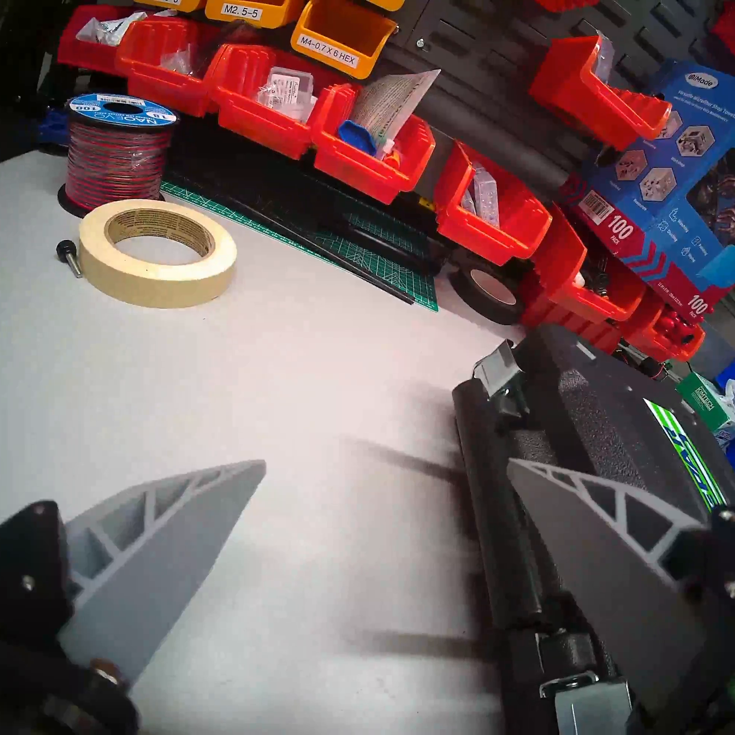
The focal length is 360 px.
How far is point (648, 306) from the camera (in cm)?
41.2
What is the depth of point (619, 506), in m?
0.073
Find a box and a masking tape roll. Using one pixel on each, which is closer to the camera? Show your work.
Box: pixel (694, 205), depth ~ 30.0 cm
Masking tape roll: pixel (137, 282), depth ~ 21.6 cm
Compare the depths: 21.6 < 30.0
Closer: masking tape roll
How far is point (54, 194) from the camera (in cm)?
25.7
